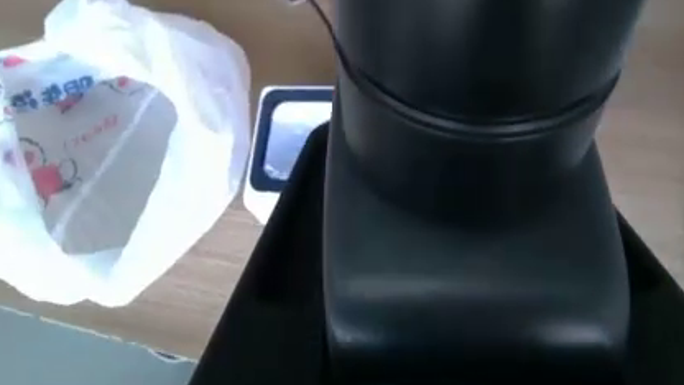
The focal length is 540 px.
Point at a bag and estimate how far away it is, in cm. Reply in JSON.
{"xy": [109, 162], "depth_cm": 53.8}
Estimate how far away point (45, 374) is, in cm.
124.1
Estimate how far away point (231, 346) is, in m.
0.076
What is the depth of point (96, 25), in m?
0.454
